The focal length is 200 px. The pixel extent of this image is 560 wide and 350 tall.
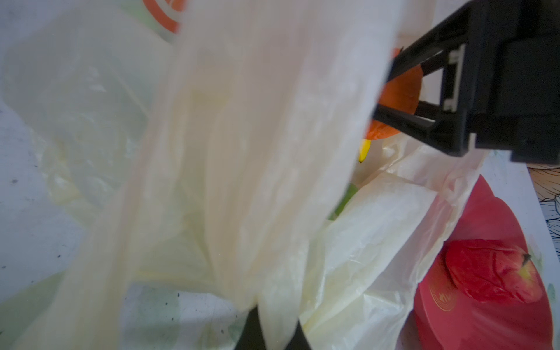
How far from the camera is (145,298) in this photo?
0.124 m

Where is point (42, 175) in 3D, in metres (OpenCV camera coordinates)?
(-0.135, 0.004, 0.114)

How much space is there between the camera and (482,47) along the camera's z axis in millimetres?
83

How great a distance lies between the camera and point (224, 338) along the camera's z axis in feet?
0.446

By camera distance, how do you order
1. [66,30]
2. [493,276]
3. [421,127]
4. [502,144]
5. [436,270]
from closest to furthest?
[502,144] < [421,127] < [66,30] < [493,276] < [436,270]

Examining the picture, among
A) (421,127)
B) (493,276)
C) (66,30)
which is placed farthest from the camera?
(493,276)

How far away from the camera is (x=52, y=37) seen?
0.130 m

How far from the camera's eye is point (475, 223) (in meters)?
0.274

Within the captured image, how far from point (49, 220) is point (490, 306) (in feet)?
1.511

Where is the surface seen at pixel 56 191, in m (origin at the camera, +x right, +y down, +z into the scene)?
(-0.129, 0.012, 0.116)

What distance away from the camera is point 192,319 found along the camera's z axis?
131mm

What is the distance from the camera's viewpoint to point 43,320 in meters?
0.104

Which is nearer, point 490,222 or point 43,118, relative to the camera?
point 43,118

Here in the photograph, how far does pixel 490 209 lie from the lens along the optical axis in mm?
264

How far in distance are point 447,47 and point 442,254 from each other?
26.8 centimetres

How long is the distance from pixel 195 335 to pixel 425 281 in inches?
10.00

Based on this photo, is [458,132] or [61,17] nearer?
[458,132]

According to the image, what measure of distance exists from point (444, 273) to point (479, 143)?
0.240 m

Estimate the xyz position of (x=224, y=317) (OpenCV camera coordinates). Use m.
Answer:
(-0.034, 0.098, 0.139)

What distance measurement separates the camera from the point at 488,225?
0.273 meters

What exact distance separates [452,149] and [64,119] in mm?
217

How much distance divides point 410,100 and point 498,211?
0.267 meters

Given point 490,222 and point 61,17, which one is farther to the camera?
point 490,222
